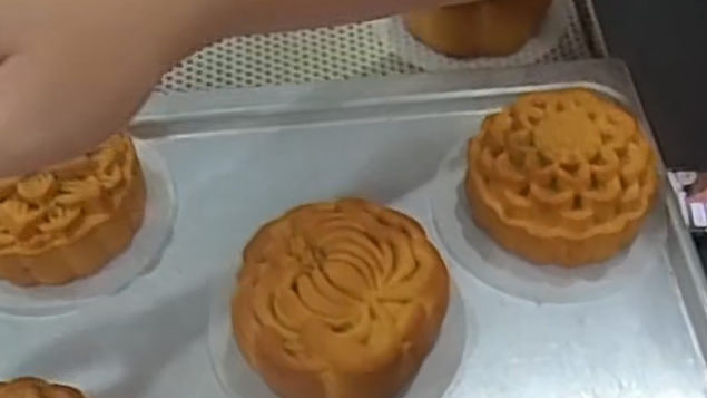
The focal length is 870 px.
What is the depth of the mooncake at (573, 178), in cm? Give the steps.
Endpoints: (464, 177), (658, 177)
Real size ~ 7.9 cm
Size in the image = 658 - 464 = 194 px
Distance from the camera = focal length * real size / size in the image = 870 * 7.9 / 194 = 35.4 cm
